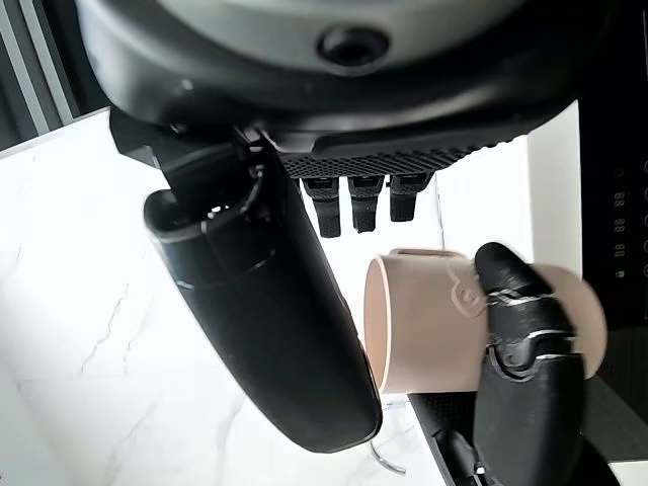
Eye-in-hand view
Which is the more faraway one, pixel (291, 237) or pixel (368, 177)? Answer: pixel (368, 177)
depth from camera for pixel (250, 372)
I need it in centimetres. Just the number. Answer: 7.4
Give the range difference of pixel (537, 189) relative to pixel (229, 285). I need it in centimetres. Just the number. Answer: 19.4
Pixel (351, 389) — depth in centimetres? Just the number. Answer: 8.3
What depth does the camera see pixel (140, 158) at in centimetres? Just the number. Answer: 5.6
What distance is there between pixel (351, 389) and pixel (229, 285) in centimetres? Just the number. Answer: 4.6
